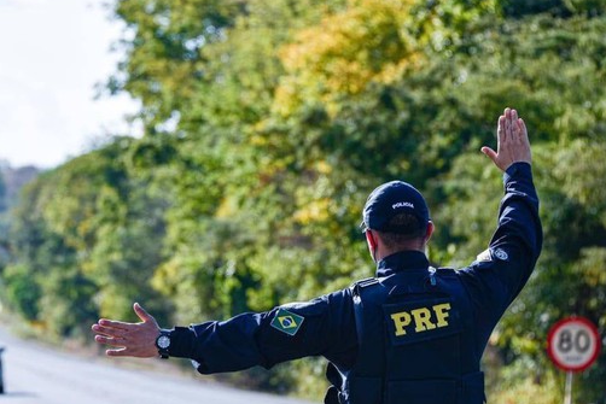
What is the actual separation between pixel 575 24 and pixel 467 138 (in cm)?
355

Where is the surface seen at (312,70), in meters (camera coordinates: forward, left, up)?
(35.29, -0.20, 2.86)

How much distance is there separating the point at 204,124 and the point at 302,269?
36.3ft

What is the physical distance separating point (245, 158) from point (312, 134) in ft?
28.9

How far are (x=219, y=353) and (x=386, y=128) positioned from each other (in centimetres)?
2604

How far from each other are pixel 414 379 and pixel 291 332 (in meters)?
0.41

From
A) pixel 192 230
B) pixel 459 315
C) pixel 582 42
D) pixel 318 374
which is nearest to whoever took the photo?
pixel 459 315

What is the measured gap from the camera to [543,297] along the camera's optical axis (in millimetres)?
24433

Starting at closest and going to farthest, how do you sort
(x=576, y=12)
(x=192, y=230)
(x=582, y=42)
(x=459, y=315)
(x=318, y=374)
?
1. (x=459, y=315)
2. (x=582, y=42)
3. (x=576, y=12)
4. (x=318, y=374)
5. (x=192, y=230)

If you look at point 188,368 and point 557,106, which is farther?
point 188,368

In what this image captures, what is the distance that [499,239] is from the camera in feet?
17.9

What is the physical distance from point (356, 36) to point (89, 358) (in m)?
39.3

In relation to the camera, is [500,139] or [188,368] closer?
[500,139]

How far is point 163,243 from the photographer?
63807 millimetres

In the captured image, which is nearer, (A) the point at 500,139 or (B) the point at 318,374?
(A) the point at 500,139

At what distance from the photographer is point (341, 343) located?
5127mm

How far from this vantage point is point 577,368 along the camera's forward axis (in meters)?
20.4

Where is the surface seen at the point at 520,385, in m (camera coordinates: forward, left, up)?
(27.80, -3.73, -3.14)

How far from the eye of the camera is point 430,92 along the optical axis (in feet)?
102

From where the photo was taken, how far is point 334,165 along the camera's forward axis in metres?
32.0

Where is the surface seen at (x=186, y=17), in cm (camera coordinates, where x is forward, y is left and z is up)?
(5236, 376, 596)

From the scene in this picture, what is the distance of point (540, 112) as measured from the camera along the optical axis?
87.3 feet

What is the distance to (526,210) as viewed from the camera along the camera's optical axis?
5519 millimetres
